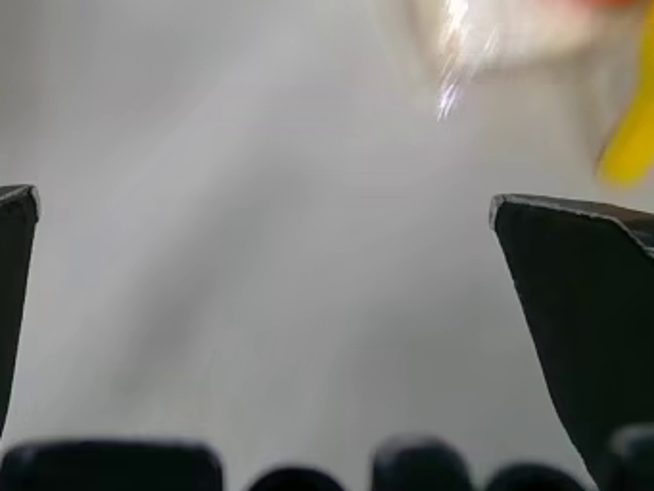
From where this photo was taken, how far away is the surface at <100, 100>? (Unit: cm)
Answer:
Approx. 16.8 centimetres.
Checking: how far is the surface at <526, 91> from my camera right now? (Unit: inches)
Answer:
Approx. 8.5 inches.
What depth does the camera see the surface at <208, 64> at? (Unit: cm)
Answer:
Approx. 18.2 centimetres.
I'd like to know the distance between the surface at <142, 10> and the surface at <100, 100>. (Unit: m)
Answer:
Approx. 0.027 metres.
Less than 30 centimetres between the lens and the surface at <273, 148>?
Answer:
Yes.
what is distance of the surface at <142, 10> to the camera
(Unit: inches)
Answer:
Approx. 7.0 inches.
